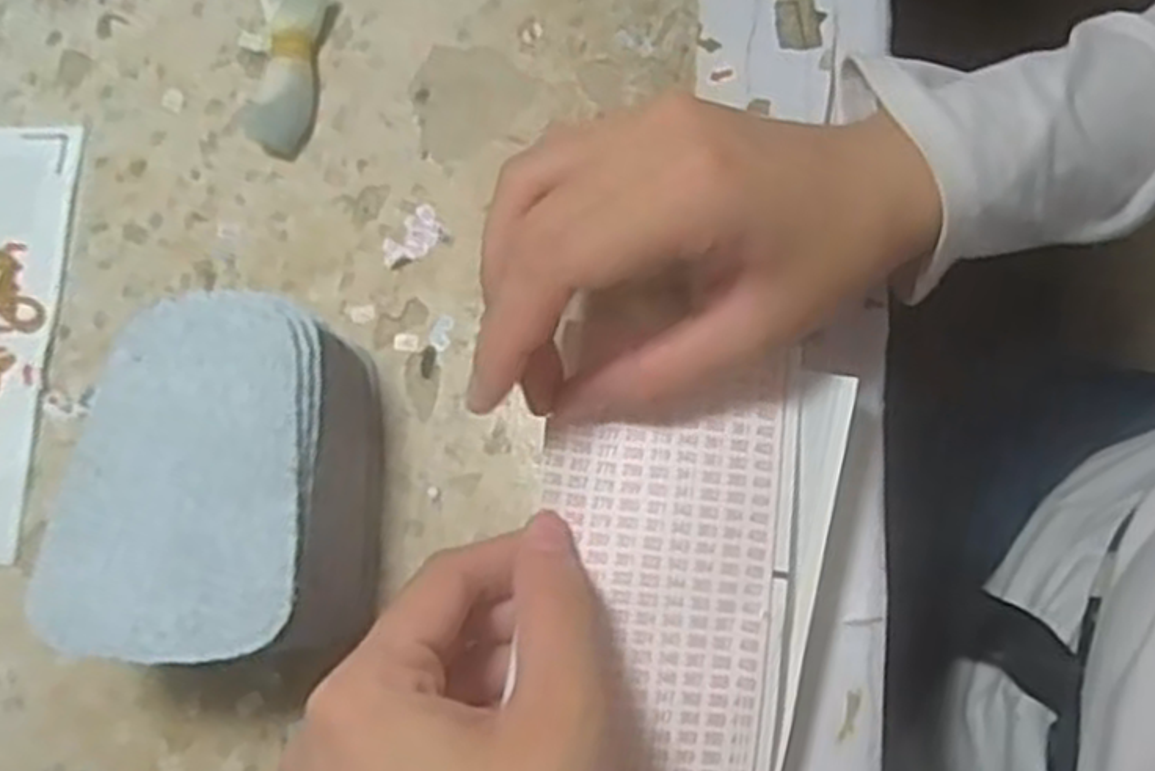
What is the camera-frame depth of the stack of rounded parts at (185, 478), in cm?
32.0
